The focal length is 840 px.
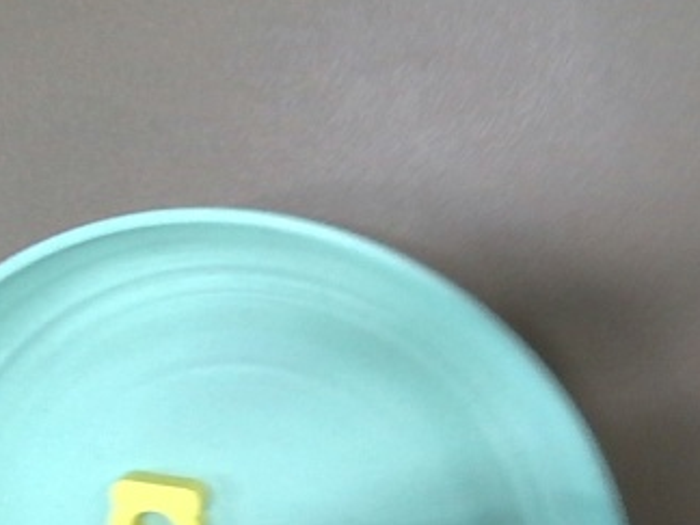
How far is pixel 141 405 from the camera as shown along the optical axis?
21.8cm

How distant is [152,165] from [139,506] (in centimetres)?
8.8

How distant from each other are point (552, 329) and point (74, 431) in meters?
0.127

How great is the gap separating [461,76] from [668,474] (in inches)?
4.45

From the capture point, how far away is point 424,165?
211mm

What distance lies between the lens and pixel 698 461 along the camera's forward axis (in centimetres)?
20.6

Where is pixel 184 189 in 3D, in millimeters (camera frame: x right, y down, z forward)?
(-42, -18, 220)

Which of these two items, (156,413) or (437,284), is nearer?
(437,284)

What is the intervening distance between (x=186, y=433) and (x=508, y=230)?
9.8cm

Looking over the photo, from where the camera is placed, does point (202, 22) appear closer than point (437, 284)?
No

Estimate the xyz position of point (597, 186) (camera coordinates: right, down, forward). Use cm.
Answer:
(6.1, -1.8, 20.6)

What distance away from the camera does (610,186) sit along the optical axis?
0.674 feet

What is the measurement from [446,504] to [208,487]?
6.2 centimetres

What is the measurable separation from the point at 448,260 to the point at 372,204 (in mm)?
24

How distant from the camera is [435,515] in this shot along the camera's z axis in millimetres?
208

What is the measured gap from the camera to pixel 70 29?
221mm

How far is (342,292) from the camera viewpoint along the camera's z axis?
0.202 meters

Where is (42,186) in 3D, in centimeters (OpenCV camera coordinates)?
(-8.0, -1.9, 22.5)

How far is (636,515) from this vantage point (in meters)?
0.209

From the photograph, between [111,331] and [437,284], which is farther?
[111,331]

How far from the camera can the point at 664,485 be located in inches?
8.17
